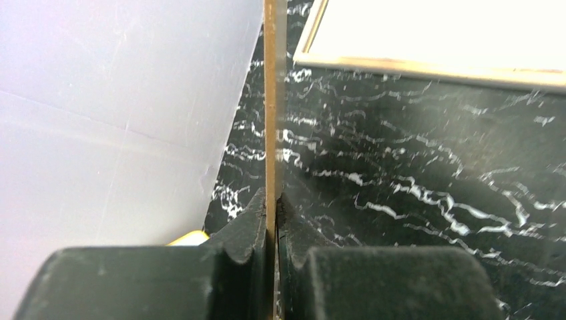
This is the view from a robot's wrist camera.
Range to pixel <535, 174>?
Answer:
~33.2 centimeters.
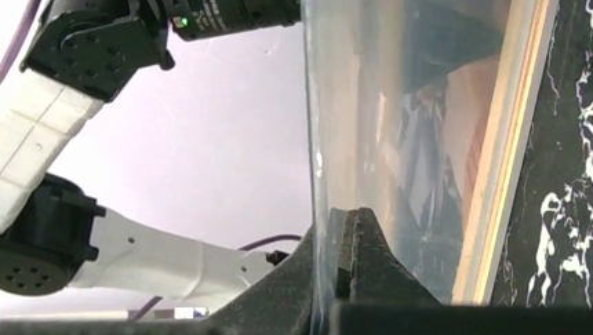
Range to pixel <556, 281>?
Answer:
~32.0 centimeters.
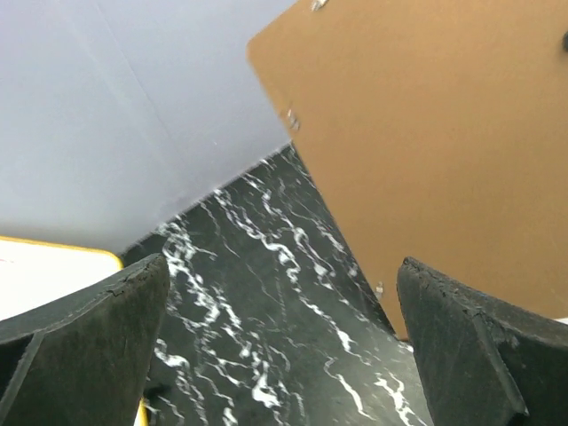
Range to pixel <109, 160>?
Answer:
~56.9 centimeters.
